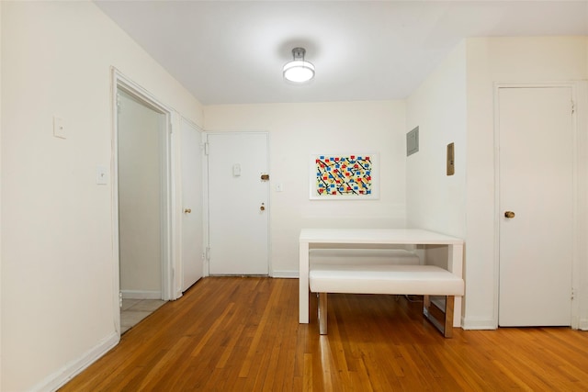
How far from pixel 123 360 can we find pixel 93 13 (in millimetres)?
2259

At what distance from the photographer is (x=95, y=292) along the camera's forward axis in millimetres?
1582

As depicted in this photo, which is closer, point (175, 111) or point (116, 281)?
point (116, 281)

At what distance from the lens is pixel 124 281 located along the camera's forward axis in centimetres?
261

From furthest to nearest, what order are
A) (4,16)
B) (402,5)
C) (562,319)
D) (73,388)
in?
(562,319)
(402,5)
(73,388)
(4,16)

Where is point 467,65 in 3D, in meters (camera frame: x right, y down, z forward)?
(1.38, -1.04, 1.93)

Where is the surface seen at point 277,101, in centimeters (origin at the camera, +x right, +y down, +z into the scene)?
(-21, -125, 321)

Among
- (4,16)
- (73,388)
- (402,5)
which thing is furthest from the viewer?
(402,5)

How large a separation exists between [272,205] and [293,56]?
70.4 inches

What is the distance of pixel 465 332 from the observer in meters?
1.90

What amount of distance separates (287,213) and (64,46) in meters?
2.49

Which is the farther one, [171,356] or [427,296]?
[427,296]

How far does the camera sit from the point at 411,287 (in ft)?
5.96

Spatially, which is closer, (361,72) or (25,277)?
(25,277)

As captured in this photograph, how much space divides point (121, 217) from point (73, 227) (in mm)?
1310

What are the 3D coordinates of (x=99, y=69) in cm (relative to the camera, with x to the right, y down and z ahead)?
(-131, -85, 163)

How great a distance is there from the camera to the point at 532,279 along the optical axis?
1.94m

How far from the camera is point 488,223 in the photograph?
1.93 m

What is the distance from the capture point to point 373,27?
1.79 metres

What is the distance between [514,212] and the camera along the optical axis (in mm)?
1949

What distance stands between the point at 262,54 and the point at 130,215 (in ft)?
6.95

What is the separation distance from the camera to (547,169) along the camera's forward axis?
1.93m

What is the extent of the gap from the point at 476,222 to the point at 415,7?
5.34 feet
